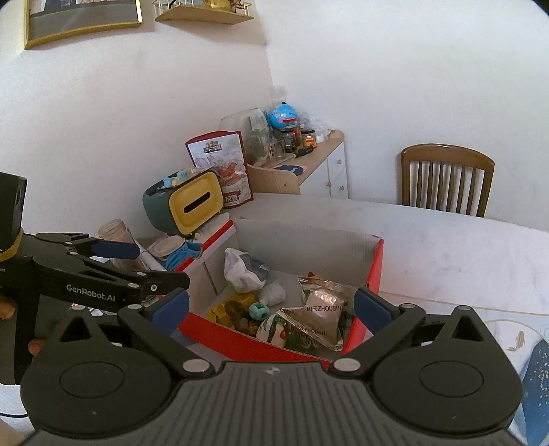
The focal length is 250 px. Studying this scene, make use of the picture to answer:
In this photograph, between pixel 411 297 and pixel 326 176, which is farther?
pixel 326 176

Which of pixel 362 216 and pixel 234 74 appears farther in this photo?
pixel 234 74

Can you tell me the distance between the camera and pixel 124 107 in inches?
22.92

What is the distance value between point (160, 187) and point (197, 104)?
371 mm

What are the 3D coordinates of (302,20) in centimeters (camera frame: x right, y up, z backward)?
(14.7, 101.9, -93.8)

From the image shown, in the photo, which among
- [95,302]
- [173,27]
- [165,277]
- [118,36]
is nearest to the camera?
[95,302]

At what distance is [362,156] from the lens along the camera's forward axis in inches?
47.14

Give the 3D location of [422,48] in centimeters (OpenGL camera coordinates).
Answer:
(65.2, 78.9, -76.4)

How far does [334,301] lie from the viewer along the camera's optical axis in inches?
12.42

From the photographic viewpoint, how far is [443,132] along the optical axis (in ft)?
3.030

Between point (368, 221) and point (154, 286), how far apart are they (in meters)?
0.520

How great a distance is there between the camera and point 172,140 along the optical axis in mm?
758

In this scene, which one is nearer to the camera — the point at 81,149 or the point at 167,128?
the point at 81,149

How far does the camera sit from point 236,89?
3.218ft

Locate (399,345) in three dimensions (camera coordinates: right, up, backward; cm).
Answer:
(3.8, -3.4, -6.5)

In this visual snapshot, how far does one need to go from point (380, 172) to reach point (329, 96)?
0.454m

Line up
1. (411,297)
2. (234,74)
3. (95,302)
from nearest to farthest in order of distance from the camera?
(95,302)
(411,297)
(234,74)

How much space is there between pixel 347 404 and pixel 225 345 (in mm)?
300

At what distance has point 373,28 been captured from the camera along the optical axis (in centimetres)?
81.8

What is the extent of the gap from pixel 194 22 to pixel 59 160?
69.3 centimetres

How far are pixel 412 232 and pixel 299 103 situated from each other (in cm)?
97.1

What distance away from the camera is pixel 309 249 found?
16.81 inches

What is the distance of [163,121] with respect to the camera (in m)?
0.712
